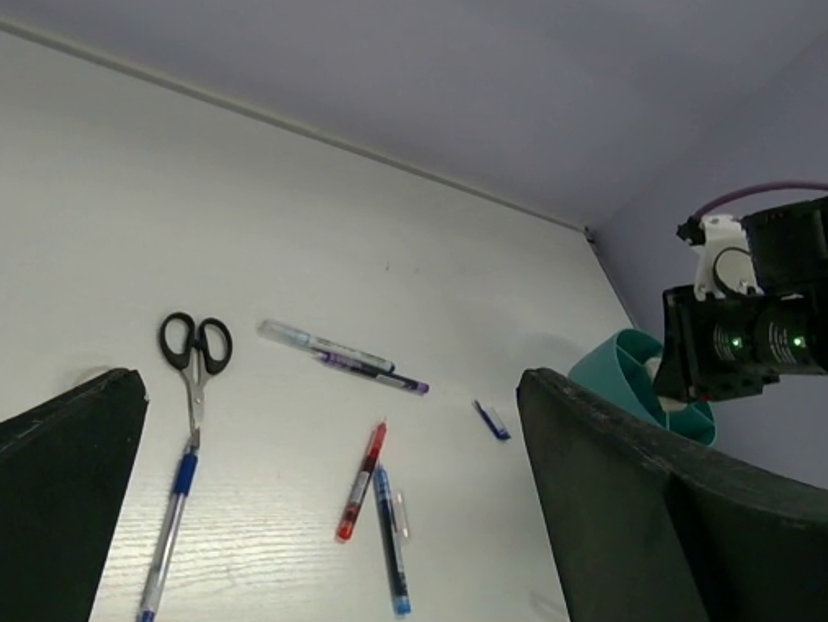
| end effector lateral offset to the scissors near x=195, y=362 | Left 117 mm |
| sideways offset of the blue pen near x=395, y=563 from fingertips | Right 36 mm |
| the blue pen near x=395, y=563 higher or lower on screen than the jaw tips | Lower |
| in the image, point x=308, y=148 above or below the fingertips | Above |
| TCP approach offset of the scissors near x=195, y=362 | 200 mm |
